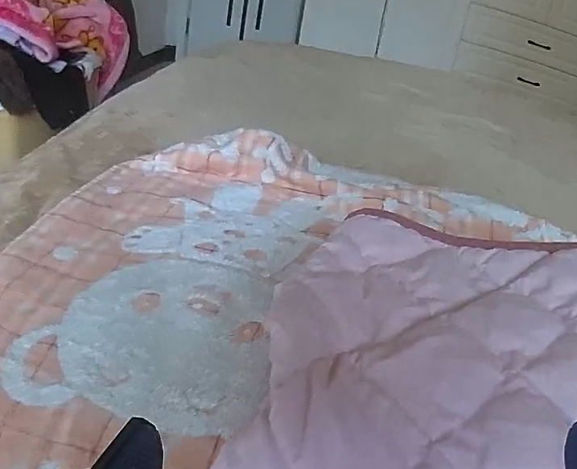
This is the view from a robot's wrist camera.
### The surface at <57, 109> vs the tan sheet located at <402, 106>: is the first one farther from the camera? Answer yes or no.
yes

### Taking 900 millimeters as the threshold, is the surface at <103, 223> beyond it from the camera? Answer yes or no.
no

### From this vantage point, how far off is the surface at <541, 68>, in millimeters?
2212 millimeters.

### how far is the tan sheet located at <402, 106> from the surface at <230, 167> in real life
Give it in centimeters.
I'd say 58.9 centimeters.

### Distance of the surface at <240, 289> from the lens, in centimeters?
I'd say 44.4 centimeters.

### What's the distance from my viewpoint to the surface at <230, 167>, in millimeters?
I'd say 607 millimeters.

